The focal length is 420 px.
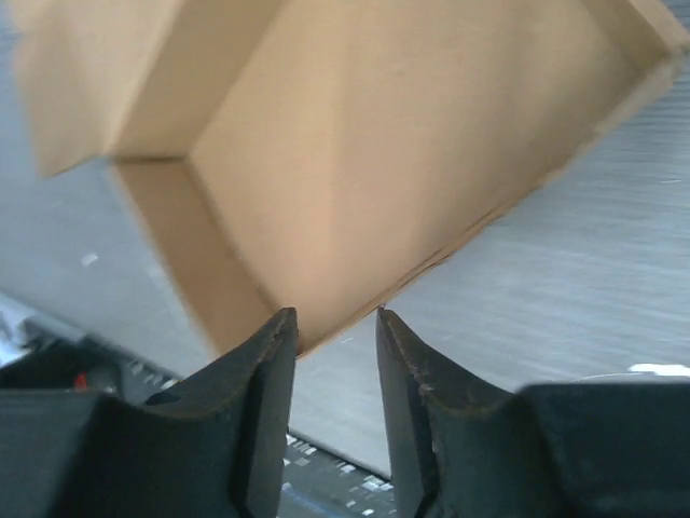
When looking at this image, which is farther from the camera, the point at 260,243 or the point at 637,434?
the point at 260,243

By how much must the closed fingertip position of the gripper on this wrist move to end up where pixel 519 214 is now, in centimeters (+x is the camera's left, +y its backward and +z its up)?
(-9.7, -7.3, 4.4)

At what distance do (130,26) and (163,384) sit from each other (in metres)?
0.328

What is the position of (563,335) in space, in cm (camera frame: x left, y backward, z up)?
(-12.2, -22.9, -3.9)

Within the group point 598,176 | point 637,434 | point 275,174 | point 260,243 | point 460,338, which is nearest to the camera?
point 637,434

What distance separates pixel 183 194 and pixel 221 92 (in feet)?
0.265

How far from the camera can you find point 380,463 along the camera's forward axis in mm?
320

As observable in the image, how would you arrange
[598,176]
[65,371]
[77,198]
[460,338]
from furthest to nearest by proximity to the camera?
[65,371]
[77,198]
[460,338]
[598,176]

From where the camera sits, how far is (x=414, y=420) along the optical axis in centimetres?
7.5

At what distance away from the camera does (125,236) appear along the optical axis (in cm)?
39.3

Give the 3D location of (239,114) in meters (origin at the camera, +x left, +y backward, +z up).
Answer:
(0.068, -0.289, 0.102)

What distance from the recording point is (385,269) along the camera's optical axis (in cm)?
27.0

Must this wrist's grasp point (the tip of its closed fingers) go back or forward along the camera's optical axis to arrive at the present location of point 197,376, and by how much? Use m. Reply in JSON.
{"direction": "back", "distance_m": 0.061}

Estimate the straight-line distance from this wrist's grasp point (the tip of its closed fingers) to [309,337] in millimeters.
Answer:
171

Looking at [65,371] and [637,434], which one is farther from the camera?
[65,371]

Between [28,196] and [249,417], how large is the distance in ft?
1.675

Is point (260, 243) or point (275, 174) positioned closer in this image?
point (275, 174)

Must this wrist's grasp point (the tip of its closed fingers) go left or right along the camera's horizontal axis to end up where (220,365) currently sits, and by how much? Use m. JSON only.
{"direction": "left", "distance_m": 0.024}

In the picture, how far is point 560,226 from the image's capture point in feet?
0.704

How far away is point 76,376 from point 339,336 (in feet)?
1.272

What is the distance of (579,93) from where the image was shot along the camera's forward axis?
19.2cm

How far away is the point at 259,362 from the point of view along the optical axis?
9.4 centimetres

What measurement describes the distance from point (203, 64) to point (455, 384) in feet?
0.838

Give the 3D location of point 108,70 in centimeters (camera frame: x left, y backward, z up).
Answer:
(14.5, -26.2, 12.1)

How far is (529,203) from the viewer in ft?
0.716

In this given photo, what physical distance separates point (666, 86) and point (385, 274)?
165mm

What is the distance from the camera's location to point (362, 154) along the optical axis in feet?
0.835
